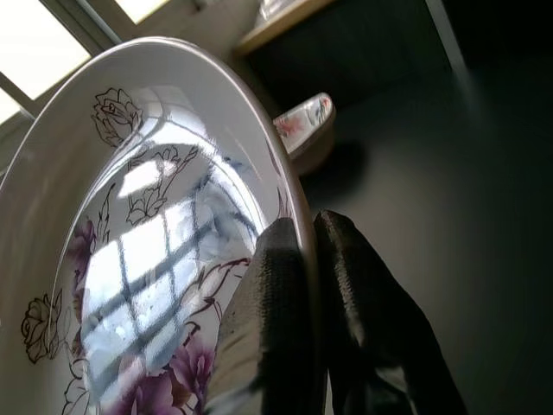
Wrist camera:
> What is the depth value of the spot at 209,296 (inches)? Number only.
4.6
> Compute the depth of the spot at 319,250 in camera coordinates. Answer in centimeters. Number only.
7.6
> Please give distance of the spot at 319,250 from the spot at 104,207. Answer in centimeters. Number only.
13.1
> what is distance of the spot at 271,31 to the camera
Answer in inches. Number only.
22.9
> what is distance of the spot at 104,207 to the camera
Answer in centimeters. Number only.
16.9
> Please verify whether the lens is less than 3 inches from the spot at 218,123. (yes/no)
No.
